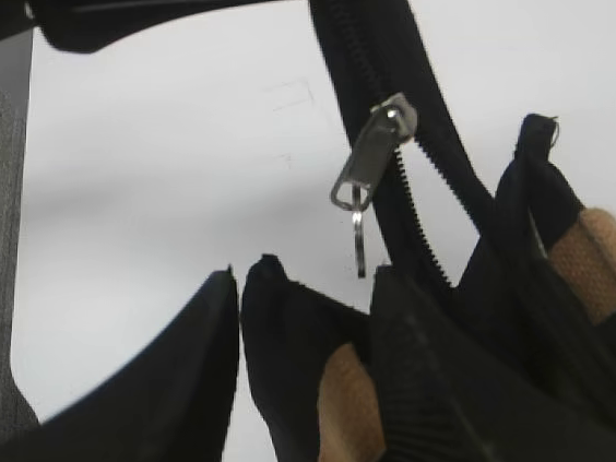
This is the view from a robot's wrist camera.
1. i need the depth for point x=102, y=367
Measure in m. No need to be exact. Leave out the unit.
0.35
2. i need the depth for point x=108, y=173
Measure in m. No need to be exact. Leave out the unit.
0.43
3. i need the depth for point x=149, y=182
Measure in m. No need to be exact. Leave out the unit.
0.42
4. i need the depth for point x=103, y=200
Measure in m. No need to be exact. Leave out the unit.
0.42
